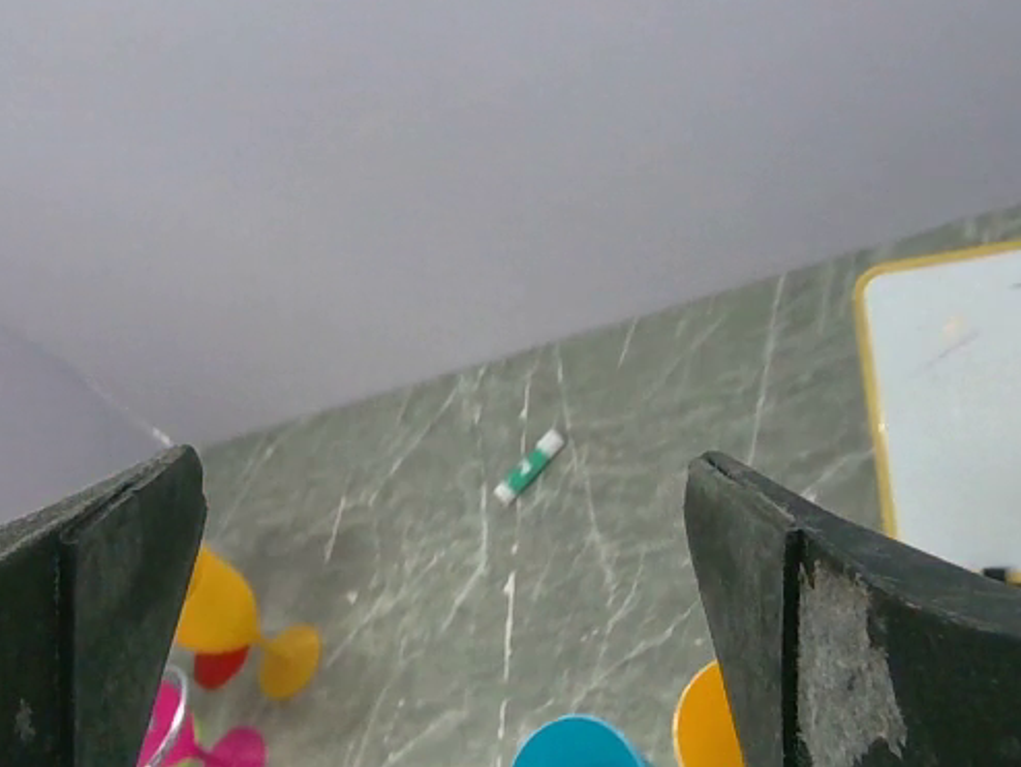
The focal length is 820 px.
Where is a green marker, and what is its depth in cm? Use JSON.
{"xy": [515, 482], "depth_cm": 77.0}
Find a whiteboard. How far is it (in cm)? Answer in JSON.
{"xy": [988, 344], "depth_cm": 51.2}
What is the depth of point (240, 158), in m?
0.743
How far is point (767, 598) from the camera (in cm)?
10.8
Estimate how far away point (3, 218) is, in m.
0.826
